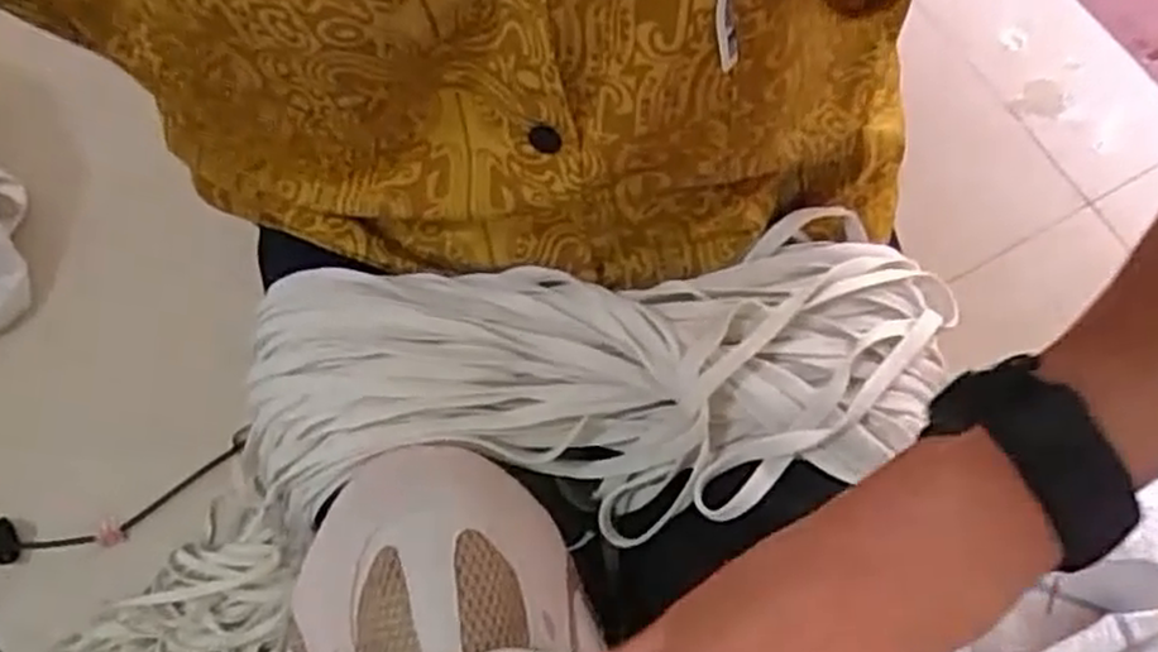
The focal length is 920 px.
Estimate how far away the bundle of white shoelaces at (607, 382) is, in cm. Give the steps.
Edge pixels: (252, 408), (958, 320)
True span: about 29.7 cm
Span in pixels = sqrt((958 - 252)^2 + (408 - 320)^2) = 711 px
Depth = focal length * true span / span in pixels = 920 * 29.7 / 711 = 38.4 cm
